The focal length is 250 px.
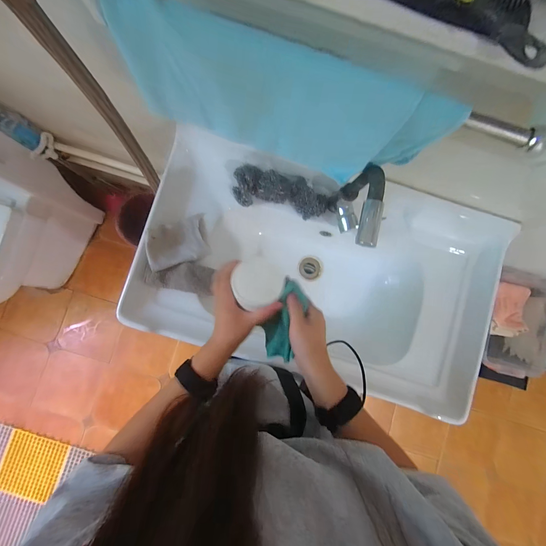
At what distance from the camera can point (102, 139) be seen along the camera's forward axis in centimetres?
97.9

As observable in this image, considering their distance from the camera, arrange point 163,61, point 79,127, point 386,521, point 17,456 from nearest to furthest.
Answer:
1. point 386,521
2. point 163,61
3. point 79,127
4. point 17,456

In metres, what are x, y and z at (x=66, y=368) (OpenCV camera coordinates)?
(-1.033, 0.477, 1.235)

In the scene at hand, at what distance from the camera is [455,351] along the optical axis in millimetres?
574

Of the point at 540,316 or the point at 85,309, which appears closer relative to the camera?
the point at 540,316

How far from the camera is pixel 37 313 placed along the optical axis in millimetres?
1199

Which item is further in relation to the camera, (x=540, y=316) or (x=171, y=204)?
(x=540, y=316)

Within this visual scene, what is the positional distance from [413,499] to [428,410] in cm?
43.9

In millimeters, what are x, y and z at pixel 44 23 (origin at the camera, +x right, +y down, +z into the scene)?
(-305, -332, 330)

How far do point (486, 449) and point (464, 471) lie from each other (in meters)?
0.155

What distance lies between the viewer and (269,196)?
1.839 feet

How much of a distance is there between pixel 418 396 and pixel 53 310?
5.085 ft

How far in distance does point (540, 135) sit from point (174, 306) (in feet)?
2.127

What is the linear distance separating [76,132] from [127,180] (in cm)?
27.4

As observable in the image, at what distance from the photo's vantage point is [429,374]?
1.903 ft

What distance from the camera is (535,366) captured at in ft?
2.698

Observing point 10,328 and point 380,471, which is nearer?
point 380,471

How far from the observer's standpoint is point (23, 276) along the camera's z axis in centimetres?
98.9

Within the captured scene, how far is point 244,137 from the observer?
15.33 inches

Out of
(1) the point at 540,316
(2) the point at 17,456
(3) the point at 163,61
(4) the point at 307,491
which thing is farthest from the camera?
(2) the point at 17,456

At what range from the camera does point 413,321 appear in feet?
1.989

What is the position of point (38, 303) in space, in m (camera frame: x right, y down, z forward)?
(-1.136, 0.146, 1.200)

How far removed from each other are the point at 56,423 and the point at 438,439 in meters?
1.803
